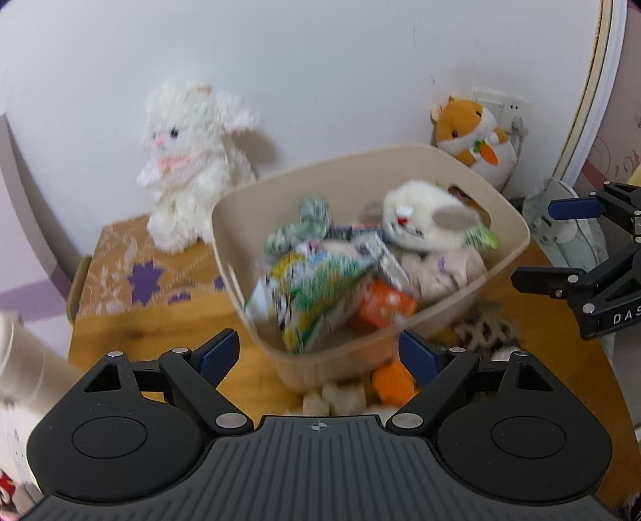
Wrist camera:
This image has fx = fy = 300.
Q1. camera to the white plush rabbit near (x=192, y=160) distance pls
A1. 30.7 cm

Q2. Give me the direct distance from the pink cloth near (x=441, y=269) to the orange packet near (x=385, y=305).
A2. 6.8 cm

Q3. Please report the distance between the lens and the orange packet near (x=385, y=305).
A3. 28.0 cm

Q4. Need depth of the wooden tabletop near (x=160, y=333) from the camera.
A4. 32.2 cm

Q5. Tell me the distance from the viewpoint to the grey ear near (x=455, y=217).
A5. 26.8 cm

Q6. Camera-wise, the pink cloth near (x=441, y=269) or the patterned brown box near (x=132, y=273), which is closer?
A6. the pink cloth

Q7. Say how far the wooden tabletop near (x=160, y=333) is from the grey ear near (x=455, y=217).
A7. 35.4 cm

